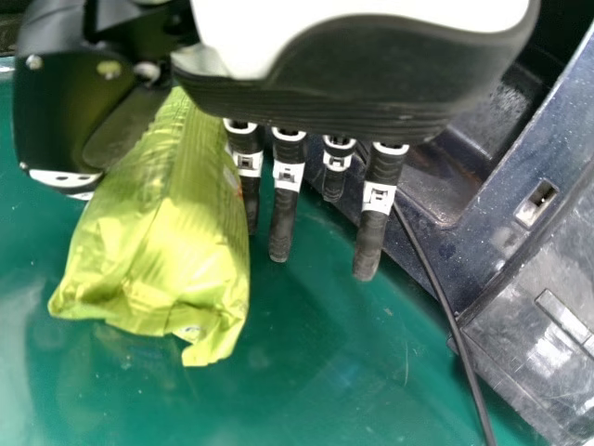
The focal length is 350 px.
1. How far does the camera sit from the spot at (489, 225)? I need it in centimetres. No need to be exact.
The camera is 17 cm from the spot at (489, 225).
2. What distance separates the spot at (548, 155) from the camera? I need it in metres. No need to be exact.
0.15 m, roughly.
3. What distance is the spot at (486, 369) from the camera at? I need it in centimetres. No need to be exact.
The camera is 15 cm from the spot at (486, 369).
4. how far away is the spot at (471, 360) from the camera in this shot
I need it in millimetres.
Somewhere near 154 mm.
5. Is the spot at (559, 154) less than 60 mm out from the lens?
no
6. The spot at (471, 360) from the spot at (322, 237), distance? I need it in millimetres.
Looks like 102 mm.
